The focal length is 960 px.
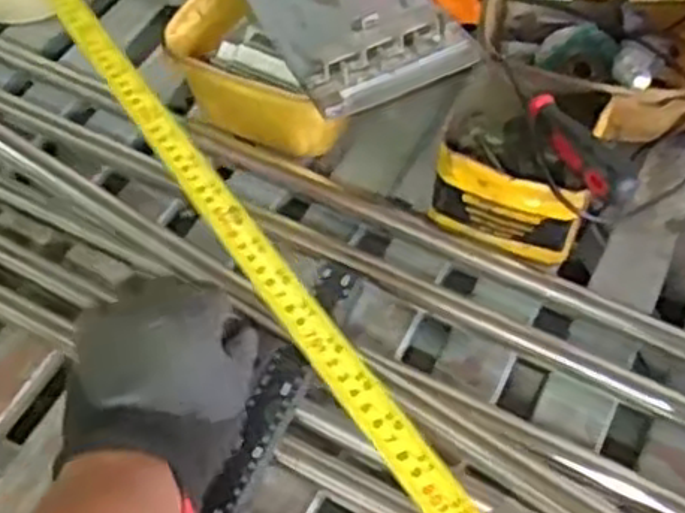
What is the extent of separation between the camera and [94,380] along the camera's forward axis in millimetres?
517

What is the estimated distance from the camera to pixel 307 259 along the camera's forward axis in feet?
2.406

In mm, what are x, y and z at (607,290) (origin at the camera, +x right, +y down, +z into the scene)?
(201, 26, 748)

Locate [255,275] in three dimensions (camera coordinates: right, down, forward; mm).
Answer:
(-48, 11, 521)

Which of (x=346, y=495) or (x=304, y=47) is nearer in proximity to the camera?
(x=346, y=495)

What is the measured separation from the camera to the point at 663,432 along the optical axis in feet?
2.284

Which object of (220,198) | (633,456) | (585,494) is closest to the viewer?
(220,198)

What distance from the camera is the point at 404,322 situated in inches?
29.18

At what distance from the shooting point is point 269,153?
0.823 meters

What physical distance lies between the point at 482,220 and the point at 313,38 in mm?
209

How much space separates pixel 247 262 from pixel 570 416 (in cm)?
30.4

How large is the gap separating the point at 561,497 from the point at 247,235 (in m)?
0.264

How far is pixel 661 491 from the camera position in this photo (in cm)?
64.0

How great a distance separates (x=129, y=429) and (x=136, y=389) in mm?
22

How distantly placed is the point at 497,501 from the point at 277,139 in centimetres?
36.0

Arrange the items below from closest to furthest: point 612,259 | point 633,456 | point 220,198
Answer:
point 220,198
point 633,456
point 612,259

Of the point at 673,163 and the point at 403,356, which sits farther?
the point at 673,163

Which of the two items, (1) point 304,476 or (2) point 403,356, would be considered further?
(2) point 403,356

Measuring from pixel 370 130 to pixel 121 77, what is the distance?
300 millimetres

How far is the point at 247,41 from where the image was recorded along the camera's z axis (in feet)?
2.793

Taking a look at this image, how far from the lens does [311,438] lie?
25.92 inches

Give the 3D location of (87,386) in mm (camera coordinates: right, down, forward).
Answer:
(-140, 72, 520)

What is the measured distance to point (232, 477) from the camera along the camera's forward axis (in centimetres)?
63.1
